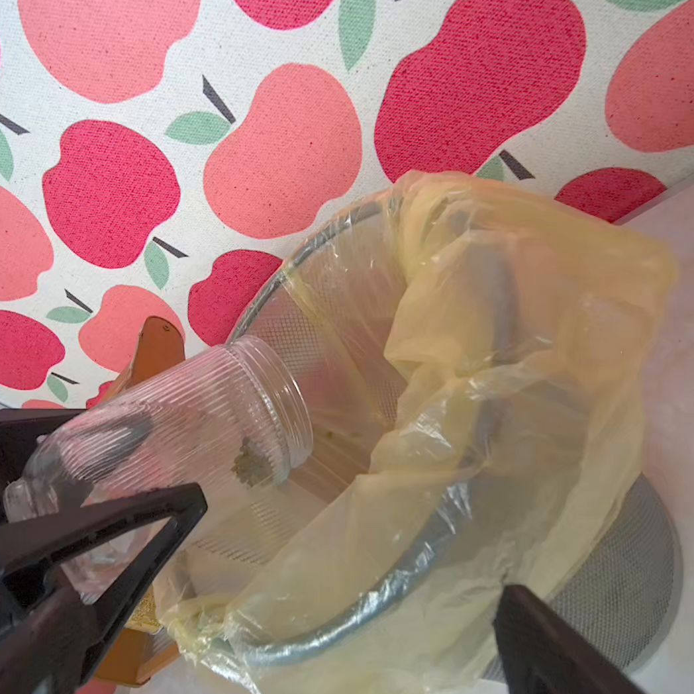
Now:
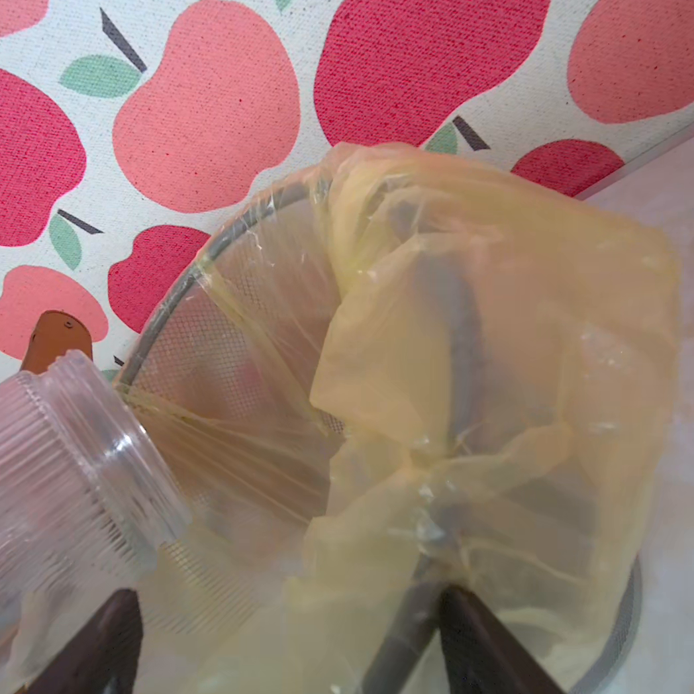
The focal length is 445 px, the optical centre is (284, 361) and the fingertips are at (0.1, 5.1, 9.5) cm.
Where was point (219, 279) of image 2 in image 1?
[300, 283]
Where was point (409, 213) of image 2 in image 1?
[464, 217]
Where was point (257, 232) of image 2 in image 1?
[335, 243]
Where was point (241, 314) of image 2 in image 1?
[316, 313]
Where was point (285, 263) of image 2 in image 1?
[356, 268]
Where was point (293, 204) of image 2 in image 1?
[367, 219]
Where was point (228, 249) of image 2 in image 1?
[309, 258]
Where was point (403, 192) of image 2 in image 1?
[460, 203]
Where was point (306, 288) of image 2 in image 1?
[372, 290]
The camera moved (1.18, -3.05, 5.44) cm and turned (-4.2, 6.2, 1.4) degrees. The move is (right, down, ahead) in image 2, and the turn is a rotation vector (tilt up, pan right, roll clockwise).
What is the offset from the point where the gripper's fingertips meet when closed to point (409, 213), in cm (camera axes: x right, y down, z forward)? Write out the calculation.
Same point in image 1: (464, 217)
Lens distortion: small, but non-square pixels can throw off triangulation
Depth ≈ 13.9 cm
Right of the camera ≈ 3.9 cm
Down from the camera ≈ -4.3 cm
Offset = (right, down, depth) - fingertips = (3.9, -4.3, 13.9) - (0.1, 5.1, 9.5) = (3.8, -9.4, 4.4) cm
Would the fingertips close on that exact spot? no
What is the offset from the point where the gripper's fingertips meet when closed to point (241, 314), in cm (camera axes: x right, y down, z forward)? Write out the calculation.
Same point in image 1: (316, 313)
Lens distortion: small
With the camera's turn undone = (316, 313) rotated by (4.2, -6.2, -1.4) degrees = (266, 280)
Disparity in y = 280 - 314 = -34 px
Pixels from centre = 280 - 361 = -81 px
Depth = (focal length * move down - pixels from centre * move ahead) / disparity = (445 * (-3.05) - (-81) * 5.44) / (-34) = (-1357.25 - (-440.64)) / (-34) = -916.61 / (-34) = 27.0 cm
Right of the camera ≈ -2.6 cm
Down from the camera ≈ -2.6 cm
Offset = (right, down, depth) - fingertips = (-2.6, -2.6, 27.0) - (0.1, 5.1, 9.5) = (-2.7, -7.7, 17.5) cm
Would the fingertips close on that exact spot? no
